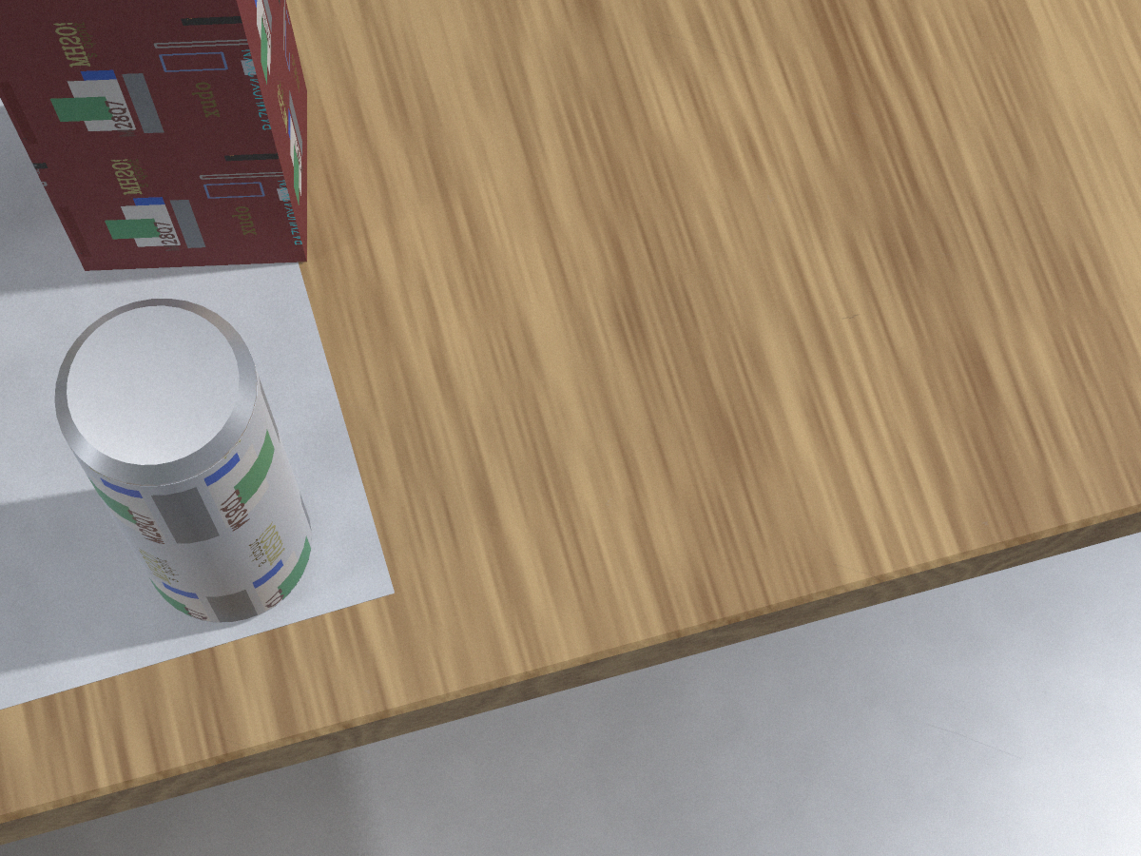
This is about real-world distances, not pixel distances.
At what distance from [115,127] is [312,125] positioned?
0.390 ft

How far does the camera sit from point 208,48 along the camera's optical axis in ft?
2.001

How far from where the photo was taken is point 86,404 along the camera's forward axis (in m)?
0.575

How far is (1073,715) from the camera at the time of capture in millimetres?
1447

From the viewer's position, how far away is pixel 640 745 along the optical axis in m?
1.442

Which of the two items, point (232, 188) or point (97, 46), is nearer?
point (97, 46)

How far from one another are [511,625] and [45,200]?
218 mm

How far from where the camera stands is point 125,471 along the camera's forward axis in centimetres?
57.0

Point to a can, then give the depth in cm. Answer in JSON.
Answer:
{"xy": [186, 457], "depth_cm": 56.9}

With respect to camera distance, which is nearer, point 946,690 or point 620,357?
point 620,357

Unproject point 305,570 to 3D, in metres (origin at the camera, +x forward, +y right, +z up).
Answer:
(0.698, -0.084, -0.045)

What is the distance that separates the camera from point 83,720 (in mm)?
682

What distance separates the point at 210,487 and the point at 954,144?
30.4 centimetres

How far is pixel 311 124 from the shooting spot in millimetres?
757

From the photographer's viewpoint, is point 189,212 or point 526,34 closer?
point 189,212

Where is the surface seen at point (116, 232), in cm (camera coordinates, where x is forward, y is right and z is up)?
(71.1, -14.6, 6.3)

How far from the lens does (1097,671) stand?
145.8 cm

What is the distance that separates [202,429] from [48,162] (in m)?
0.138
